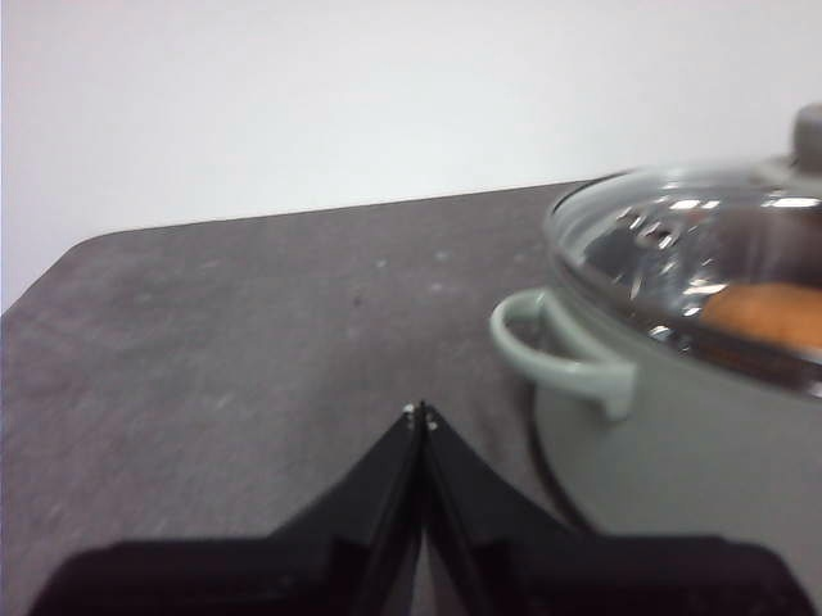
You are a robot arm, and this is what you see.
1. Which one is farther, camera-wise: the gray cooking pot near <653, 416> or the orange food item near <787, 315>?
orange food item
